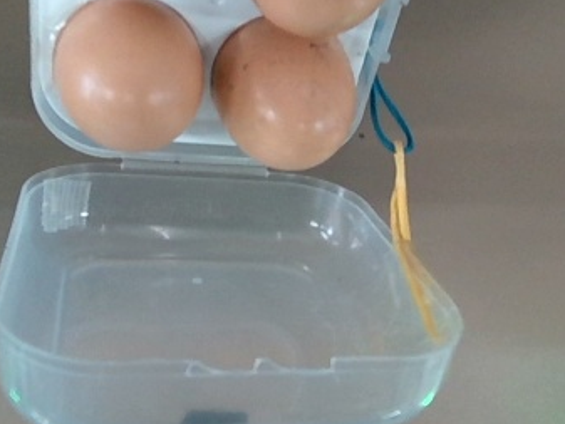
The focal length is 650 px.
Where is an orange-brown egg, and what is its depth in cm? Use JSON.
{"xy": [285, 96], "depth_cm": 17.8}
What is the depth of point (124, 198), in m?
0.214
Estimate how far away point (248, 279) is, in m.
0.217
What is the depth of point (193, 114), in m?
0.186
